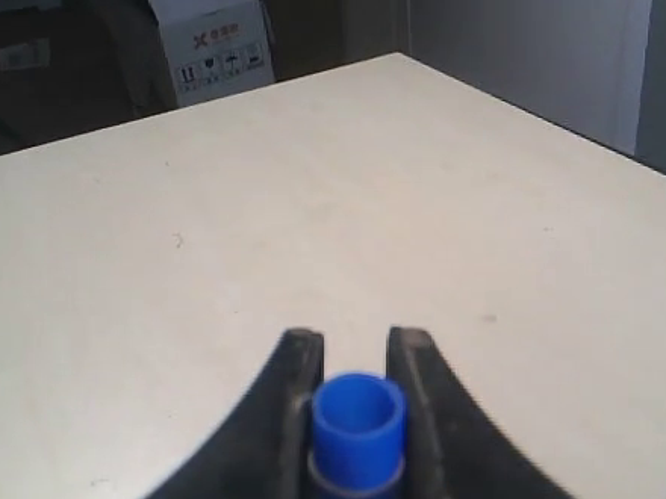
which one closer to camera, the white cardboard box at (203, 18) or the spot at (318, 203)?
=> spot at (318, 203)
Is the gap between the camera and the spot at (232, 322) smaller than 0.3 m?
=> Nope
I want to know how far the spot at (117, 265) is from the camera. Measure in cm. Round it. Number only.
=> 47
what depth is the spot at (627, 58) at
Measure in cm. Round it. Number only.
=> 94
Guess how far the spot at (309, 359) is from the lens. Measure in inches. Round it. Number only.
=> 4
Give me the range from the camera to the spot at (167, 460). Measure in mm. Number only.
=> 340
